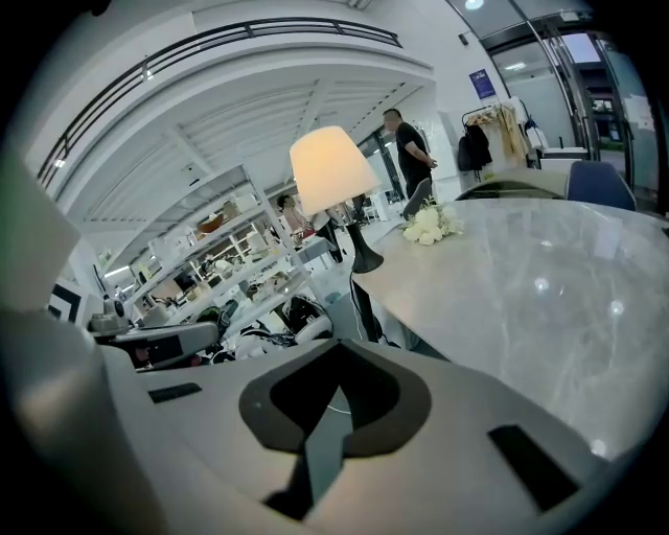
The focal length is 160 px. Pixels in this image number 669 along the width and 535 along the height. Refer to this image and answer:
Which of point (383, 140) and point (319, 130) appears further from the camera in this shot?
point (383, 140)

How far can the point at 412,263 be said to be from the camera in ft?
1.20

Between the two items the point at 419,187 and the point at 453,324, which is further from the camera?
the point at 419,187

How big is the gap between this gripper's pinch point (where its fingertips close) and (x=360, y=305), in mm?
504

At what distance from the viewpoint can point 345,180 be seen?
304 mm

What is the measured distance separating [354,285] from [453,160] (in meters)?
2.92

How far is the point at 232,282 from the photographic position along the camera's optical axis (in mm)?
1312

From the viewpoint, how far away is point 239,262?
162.6 cm

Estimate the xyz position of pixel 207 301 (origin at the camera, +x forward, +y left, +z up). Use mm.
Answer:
(1284, 1323, -385)

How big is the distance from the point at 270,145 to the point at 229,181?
7.255 ft

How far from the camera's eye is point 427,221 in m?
0.40

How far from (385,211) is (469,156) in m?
2.67

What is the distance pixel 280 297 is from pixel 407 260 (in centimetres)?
130.6

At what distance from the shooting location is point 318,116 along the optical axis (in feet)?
7.92

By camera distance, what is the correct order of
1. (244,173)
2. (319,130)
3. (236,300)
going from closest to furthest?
(319,130)
(244,173)
(236,300)

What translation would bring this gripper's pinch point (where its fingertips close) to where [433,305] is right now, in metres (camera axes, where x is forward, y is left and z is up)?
(0.131, -0.163, -0.019)

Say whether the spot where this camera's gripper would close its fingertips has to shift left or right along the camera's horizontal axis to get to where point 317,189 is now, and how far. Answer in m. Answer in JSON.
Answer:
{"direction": "left", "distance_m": 0.042}

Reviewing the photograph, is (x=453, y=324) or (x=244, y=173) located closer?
(x=453, y=324)

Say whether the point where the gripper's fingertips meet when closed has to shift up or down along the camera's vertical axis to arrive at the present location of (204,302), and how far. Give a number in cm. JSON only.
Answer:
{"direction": "down", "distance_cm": 34.5}

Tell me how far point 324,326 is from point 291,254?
0.69 metres

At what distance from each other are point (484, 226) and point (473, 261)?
186 millimetres

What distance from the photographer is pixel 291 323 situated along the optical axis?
4.183 ft

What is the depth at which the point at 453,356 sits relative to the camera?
154 mm

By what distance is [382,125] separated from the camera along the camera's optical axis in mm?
3164

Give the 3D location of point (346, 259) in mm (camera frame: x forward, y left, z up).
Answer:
(2628, -108, 55)

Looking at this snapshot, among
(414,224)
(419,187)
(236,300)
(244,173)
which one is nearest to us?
(414,224)

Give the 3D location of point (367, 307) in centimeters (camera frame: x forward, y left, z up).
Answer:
(57.9, -10.3, -16.9)
